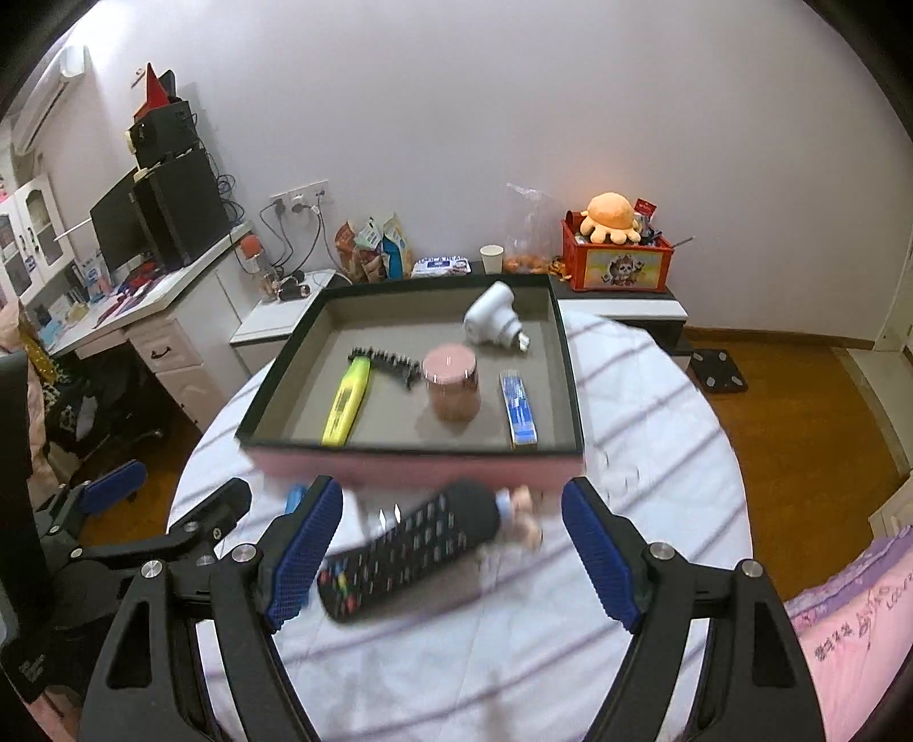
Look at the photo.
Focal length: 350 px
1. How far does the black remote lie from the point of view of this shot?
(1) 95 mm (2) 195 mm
2
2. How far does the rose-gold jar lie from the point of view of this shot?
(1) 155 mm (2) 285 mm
2
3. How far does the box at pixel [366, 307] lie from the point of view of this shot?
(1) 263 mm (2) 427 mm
2
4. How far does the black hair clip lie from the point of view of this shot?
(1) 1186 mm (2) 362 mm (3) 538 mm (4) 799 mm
2
